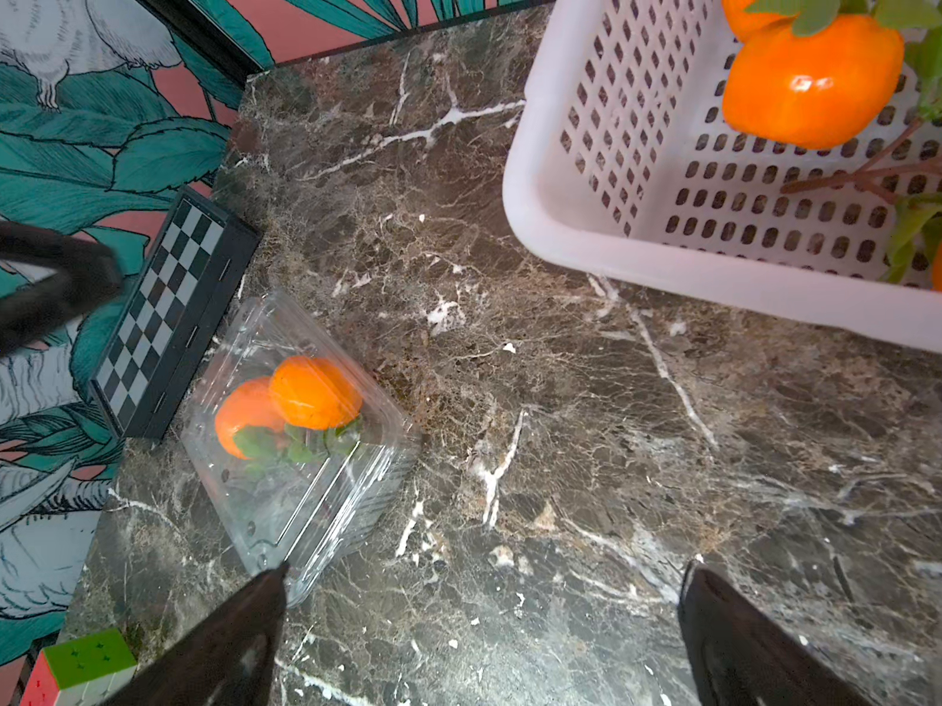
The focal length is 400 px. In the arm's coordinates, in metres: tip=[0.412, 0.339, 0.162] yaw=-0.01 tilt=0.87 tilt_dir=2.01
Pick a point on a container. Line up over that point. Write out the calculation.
Container: at (295, 440)
Where the gripper would land: (604, 535)
Gap right in the image ≈ -0.237 m
Gap up in the image ≈ 0.058 m
Image right, in the arm's axes = (cos(yaw), sin(yaw)) = (cos(-0.01), sin(-0.01)) = (1.000, -0.010)
Image up, in the arm's axes = (-sin(yaw), cos(yaw)) = (0.010, 1.000)
Move = gap right × image right + gap up × image up = -0.237 × (1.000, -0.010) + 0.058 × (0.010, 1.000) = (-0.236, 0.060) m
Target = tip + move = (0.412, 0.339) + (-0.236, 0.060) = (0.176, 0.399) m
Length of the move = √((-0.236)² + 0.060²) = 0.244 m
Lined up before the move (within 0.02 m)? 0.244 ≥ 0.02, so no
